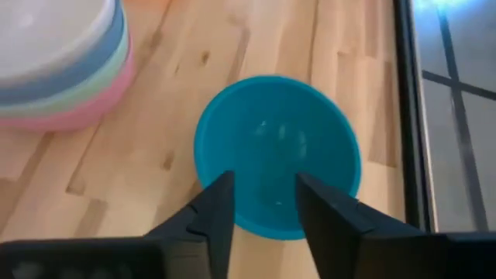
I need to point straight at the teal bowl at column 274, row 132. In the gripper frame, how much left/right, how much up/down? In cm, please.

In the gripper frame, pointing the fingers straight at the teal bowl at column 274, row 132 calls for a shift of 2.0 centimetres right and 3.8 centimetres down.

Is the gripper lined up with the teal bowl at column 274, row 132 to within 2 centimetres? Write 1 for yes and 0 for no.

0

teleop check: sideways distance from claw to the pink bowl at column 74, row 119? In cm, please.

The TCP must translate sideways to align with the pink bowl at column 74, row 119, by 15.8 centimetres left.

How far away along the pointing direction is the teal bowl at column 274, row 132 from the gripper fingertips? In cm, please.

Along where the gripper points, the separation between its tips and the teal bowl at column 274, row 132 is 17.5 centimetres.

